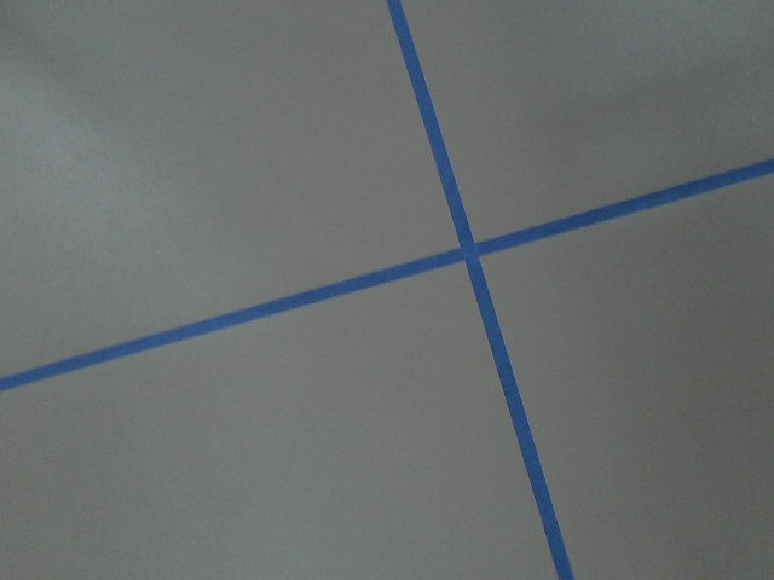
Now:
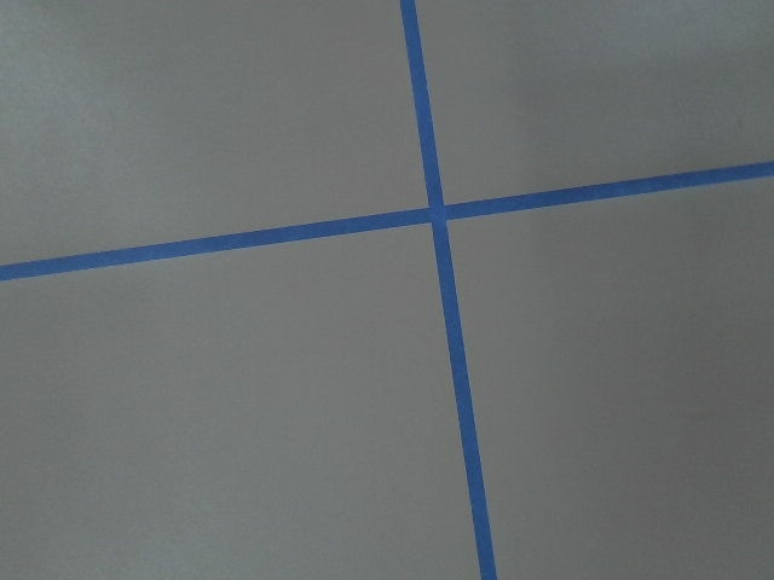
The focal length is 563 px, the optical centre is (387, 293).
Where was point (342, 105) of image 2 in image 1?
[367, 166]
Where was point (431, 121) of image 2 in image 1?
[451, 167]
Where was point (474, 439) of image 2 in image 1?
[535, 459]
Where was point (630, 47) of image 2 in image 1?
[630, 68]
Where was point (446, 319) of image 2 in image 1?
[492, 349]
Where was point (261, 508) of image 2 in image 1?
[345, 547]
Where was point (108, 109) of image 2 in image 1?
[160, 202]
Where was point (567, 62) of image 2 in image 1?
[571, 91]
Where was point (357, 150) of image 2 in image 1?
[386, 205]
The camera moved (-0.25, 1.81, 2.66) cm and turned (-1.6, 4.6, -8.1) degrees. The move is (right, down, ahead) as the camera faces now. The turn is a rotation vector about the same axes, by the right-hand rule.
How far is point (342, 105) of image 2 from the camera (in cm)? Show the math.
In image 1: (367, 166)
Lens distortion: small
Without the rotation = (367, 166) rotated by (1.6, -4.6, 8.1) degrees = (341, 144)
Shift in y = 144 - 105 = 39 px
Pixels from centre = 144 - 293 = -149 px
Depth = (focal length × move down - pixels from centre × move ahead) / shift = (563 × 1.81 - (-149) × 2.66) / 39 = (1019.03 - (-396.34)) / 39 = 1415.37 / 39 = 36.3 cm
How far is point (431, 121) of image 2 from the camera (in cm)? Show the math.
In image 1: (451, 167)
Lens distortion: small
Without the rotation = (451, 167) rotated by (1.6, -4.6, 8.1) degrees = (424, 159)
Shift in y = 159 - 121 = 38 px
Pixels from centre = 159 - 293 = -134 px
Depth = (focal length × move down - pixels from centre × move ahead) / shift = (563 × 1.81 - (-134) × 2.66) / 38 = (1019.03 - (-356.44)) / 38 = 1375.47 / 38 = 36.2 cm
